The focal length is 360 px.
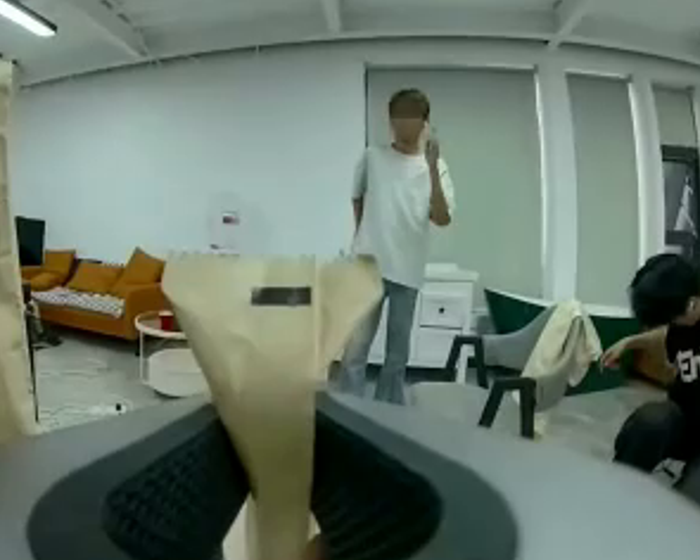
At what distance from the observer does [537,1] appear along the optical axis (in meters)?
2.236

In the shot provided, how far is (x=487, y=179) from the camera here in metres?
2.932

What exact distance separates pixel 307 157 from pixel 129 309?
1848 mm

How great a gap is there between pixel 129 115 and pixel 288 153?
5.499 feet

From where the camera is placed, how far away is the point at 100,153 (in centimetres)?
282.1

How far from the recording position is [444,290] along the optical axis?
2412mm

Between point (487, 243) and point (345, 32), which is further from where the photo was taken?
point (487, 243)

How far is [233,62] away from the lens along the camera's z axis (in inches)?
106.27

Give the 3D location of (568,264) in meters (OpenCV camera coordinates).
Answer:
(1.815, -0.080, 2.874)

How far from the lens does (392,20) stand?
244.7 centimetres

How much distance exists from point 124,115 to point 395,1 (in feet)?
8.812

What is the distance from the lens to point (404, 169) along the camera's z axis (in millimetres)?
1605

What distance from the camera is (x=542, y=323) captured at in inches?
50.69

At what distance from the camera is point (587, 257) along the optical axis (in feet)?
9.625

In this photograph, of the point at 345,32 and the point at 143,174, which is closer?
the point at 345,32

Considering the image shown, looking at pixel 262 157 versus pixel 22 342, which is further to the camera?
pixel 262 157

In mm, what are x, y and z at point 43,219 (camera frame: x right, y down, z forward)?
(-3214, -539, 2918)

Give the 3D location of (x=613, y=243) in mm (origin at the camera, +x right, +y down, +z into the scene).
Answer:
(2323, -243, 2915)

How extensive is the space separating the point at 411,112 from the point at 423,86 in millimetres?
1663

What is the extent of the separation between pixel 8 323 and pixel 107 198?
359.7 centimetres

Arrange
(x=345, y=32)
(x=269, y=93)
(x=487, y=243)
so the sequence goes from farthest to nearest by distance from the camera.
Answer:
1. (x=487, y=243)
2. (x=269, y=93)
3. (x=345, y=32)

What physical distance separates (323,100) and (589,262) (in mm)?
2650

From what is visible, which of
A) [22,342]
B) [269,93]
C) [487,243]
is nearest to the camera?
[22,342]
